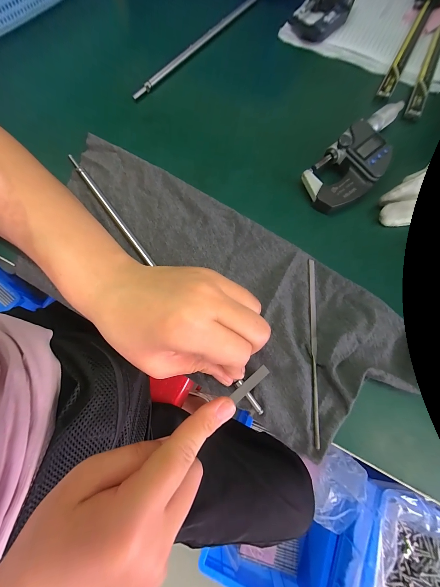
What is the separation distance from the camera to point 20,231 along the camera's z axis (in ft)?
0.479

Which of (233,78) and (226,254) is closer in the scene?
(226,254)

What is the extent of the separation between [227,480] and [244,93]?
621 mm

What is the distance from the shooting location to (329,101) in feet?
1.140

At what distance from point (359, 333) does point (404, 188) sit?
0.138 metres

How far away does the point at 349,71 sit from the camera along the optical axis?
0.285 metres

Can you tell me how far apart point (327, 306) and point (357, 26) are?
39.4 centimetres

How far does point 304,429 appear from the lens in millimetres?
154

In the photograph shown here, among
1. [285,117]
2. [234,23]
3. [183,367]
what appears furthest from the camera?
[285,117]

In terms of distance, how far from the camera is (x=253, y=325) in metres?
0.129

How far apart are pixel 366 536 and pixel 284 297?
66.9cm

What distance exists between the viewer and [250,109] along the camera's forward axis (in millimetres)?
405

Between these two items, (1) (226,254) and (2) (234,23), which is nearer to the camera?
(1) (226,254)

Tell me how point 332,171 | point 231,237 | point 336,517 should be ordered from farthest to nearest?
1. point 336,517
2. point 332,171
3. point 231,237

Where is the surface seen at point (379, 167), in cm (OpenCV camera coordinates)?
(14.7, -11.6, 20.5)

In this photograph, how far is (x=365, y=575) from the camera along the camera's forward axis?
0.460 metres

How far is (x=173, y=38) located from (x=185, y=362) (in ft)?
1.894

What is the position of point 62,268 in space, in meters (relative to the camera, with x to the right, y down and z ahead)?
(-0.098, -0.016, 0.140)

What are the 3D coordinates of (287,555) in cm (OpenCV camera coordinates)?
(17.9, 69.1, 59.0)

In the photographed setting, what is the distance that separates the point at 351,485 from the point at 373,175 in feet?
1.968

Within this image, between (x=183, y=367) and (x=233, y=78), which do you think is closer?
(x=183, y=367)

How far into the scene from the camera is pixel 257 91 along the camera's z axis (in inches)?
14.79

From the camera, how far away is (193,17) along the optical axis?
36.6cm
